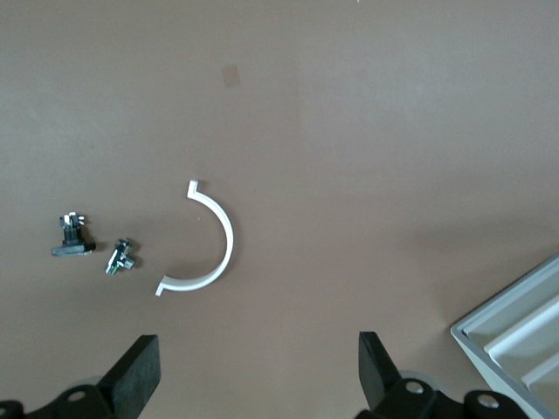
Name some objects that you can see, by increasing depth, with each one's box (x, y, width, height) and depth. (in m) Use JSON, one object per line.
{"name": "gray plastic tray", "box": [451, 254, 108, 165], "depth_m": 0.510}
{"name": "small metal connector", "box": [106, 238, 29, 37], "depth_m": 0.529}
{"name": "white curved plastic part", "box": [155, 180, 78, 116], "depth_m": 0.541}

